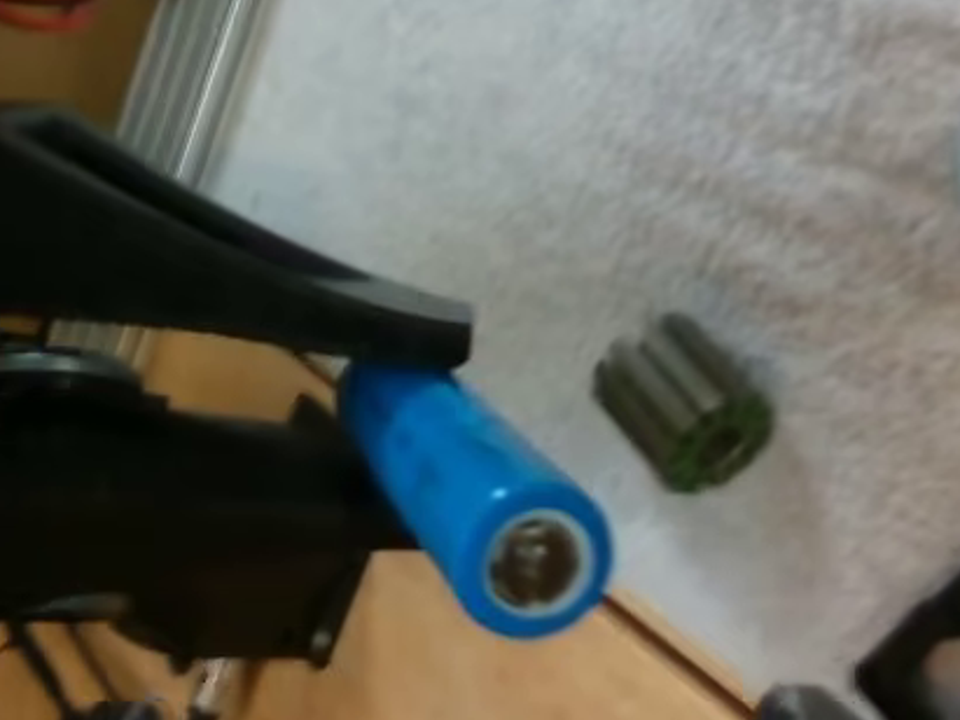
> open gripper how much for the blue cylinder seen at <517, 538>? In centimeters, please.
1.7 cm.
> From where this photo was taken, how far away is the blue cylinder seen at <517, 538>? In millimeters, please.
151 mm.
